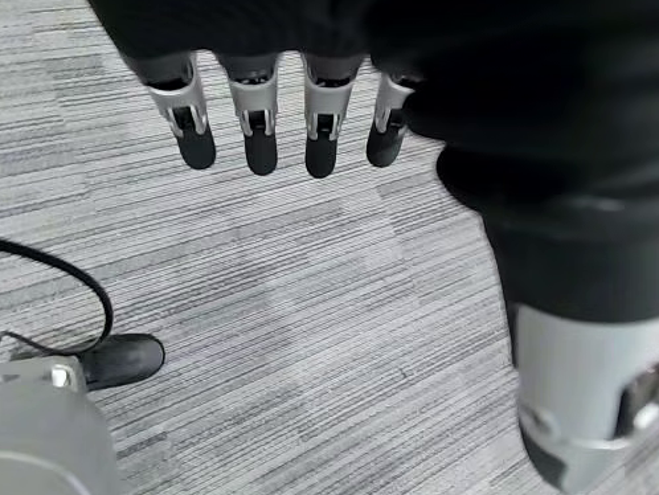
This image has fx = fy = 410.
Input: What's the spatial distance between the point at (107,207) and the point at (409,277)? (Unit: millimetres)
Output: 501 millimetres
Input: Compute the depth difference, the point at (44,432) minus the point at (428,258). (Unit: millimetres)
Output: -555 millimetres
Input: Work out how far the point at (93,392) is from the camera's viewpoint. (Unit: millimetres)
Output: 531 millimetres
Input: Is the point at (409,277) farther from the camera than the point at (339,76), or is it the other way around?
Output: The point at (409,277)
